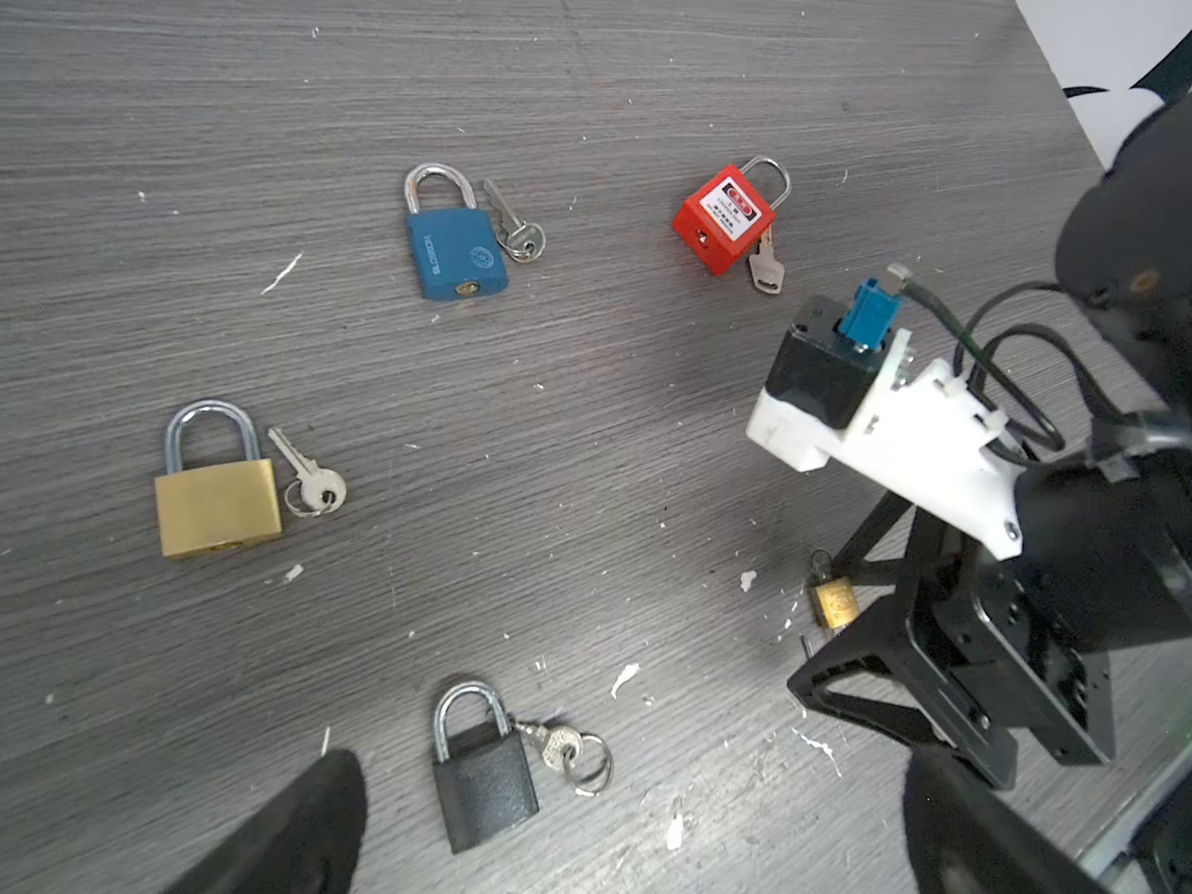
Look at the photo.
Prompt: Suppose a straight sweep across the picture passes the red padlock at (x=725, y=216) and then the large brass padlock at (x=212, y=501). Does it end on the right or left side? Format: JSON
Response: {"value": "left"}

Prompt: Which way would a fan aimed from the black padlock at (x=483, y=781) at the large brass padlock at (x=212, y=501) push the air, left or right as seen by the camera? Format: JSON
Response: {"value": "left"}

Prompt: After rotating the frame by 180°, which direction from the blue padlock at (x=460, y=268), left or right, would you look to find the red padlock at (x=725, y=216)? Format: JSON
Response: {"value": "left"}

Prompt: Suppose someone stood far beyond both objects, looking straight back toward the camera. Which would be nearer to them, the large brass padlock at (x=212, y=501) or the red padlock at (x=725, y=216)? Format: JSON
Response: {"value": "the red padlock"}

